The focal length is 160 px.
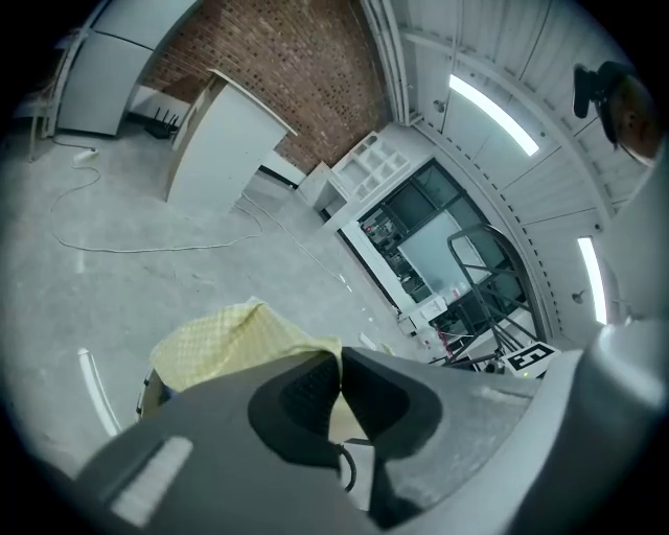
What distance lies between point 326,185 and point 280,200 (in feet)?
3.36

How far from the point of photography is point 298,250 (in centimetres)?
146.1

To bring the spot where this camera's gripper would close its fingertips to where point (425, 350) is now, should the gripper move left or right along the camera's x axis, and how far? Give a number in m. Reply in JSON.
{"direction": "right", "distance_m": 1.509}

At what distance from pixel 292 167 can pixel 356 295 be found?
90.31 inches

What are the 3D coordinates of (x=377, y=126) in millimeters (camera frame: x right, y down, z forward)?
(838, -2818, 2402)

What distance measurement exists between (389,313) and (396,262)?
3.769 ft

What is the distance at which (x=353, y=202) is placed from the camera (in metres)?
2.45

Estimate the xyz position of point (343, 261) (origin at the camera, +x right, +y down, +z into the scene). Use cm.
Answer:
(11.7, -11.4, 227.4)

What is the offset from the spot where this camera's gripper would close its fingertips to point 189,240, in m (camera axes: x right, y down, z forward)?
(-0.759, -0.202, 0.521)

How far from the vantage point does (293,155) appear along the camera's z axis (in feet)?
6.98

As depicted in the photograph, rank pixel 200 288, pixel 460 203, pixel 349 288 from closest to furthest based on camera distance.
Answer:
pixel 200 288 < pixel 349 288 < pixel 460 203

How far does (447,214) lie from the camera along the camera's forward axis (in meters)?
2.58

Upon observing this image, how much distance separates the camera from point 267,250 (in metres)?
1.10

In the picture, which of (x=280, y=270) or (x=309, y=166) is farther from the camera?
(x=309, y=166)

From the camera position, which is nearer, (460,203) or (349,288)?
(349,288)

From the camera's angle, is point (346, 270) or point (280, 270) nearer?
point (280, 270)

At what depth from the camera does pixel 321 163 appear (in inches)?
96.83

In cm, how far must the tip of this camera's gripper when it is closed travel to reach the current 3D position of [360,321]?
150.9

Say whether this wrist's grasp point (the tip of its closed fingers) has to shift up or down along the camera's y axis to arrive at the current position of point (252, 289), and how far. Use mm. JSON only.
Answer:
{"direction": "down", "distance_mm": 59}

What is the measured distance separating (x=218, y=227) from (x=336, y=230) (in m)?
2.36

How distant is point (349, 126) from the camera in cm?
214.7

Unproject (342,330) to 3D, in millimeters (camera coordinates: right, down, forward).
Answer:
(56, 487, 1196)

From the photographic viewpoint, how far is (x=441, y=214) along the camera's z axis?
262.3 cm

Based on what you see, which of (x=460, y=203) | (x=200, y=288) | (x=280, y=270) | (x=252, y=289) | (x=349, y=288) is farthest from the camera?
(x=460, y=203)

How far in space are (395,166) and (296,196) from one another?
1806 millimetres

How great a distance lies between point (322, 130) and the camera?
77.66 inches

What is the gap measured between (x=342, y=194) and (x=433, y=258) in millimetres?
2094
